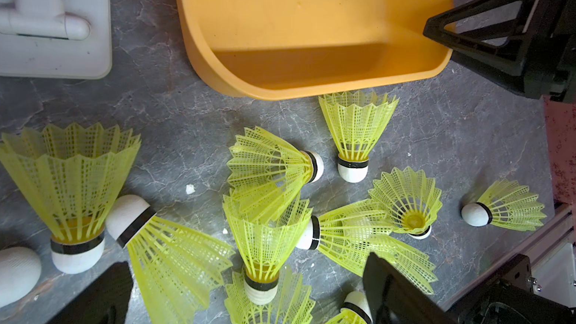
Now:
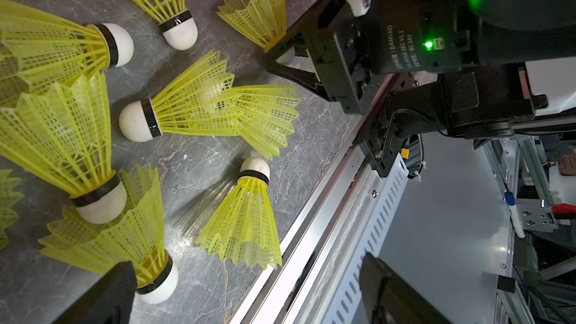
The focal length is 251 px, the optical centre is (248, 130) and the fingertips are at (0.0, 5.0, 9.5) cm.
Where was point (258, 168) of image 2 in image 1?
[363, 306]
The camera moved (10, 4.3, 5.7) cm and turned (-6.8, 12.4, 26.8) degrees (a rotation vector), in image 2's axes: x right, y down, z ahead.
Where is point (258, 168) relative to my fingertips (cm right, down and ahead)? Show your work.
In image 1: (363, 306)
Lens distortion: small
Corrected for the turn = (363, 306) rotated by (6.8, -12.4, -26.8) degrees = (349, 205)
Disparity in x = 349 - 258 = 91 px
Pixels from centre = 349 - 248 = 101 px
Depth = (focal length * move right - pixels from centre * move ahead) / disparity = (251 * 10 - 101 * 5.7) / 91 = (2510 - 575.7) / 91 = 1934.3 / 91 = 21.3 cm
Right of the camera ~ 0.9 cm
Down from the camera ~ 3.0 cm
Offset = (right, down, depth) - fingertips = (0.9, 3.0, 21.3) - (0.0, 5.0, 9.5) = (0.9, -2.0, 11.8) cm
Is that point where the fingertips would close? no
